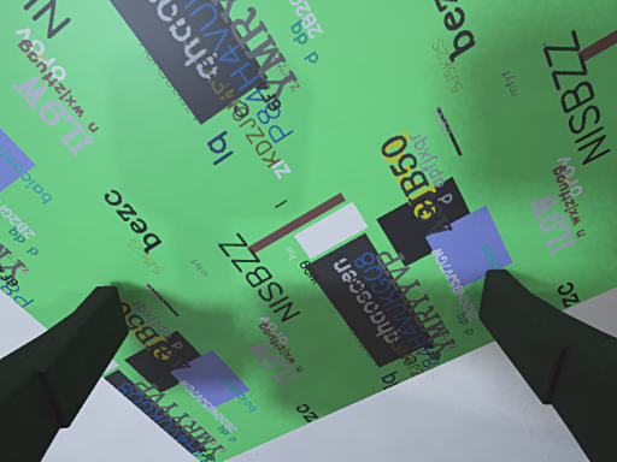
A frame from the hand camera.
To center the box at <300, 188> on the tool axis, the gripper moves 0.1 centimeters left and 3.3 centimeters up.
In the wrist camera view, aligning the jaws with the spot at pixel <439, 430> takes a move of 7.3 centimeters right and 11.8 centimeters down.
The horizontal offset in the image from the tool tip to the spot at pixel <342, 421> is 2.1 centimeters right.
The in-plane displacement between the gripper axis and the spot at pixel <378, 440> amounts to 4.2 centimeters right and 12.6 centimeters down.
